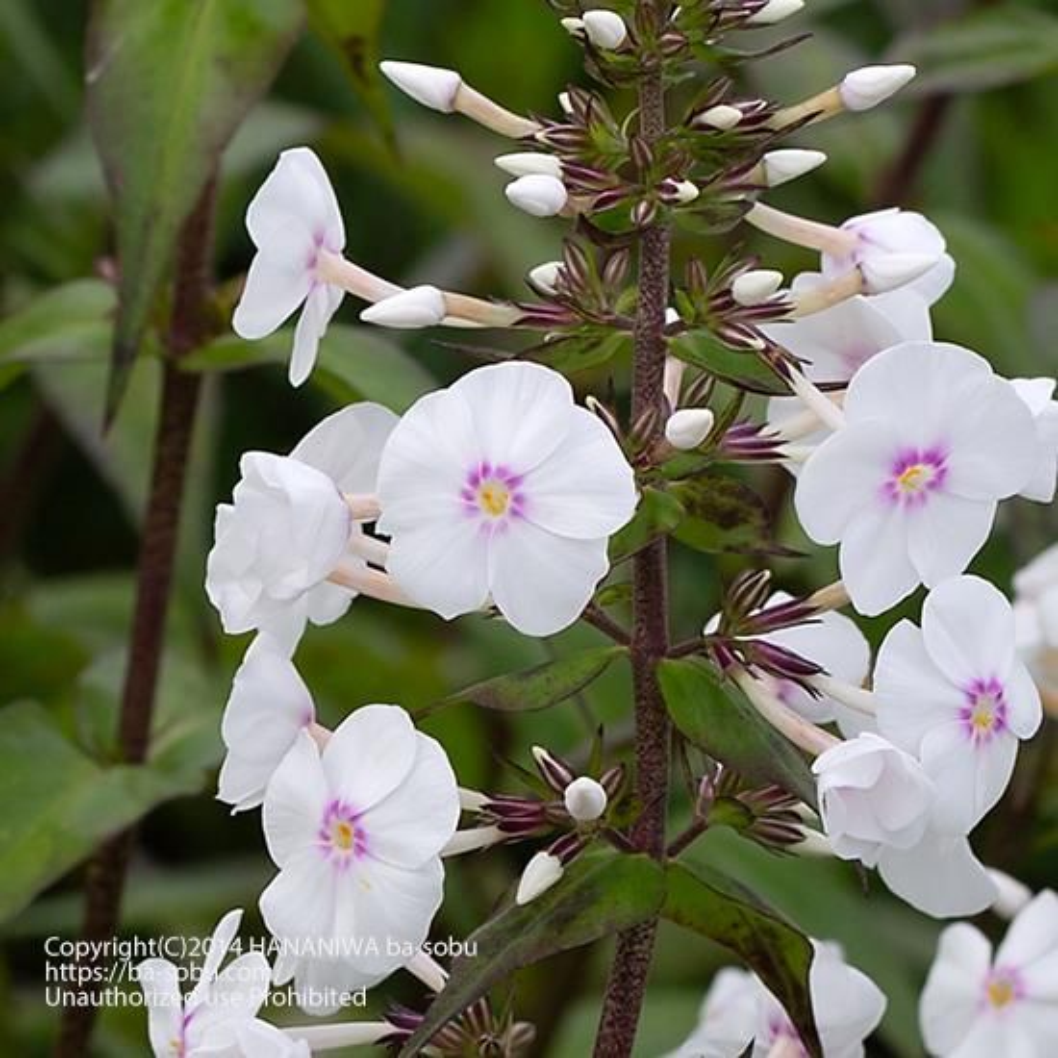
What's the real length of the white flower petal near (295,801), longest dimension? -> I'd guess 1.3 centimetres.
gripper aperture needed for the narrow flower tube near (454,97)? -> Something like 0.4 centimetres.
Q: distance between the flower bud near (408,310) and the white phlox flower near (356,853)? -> I get 5.3 centimetres.
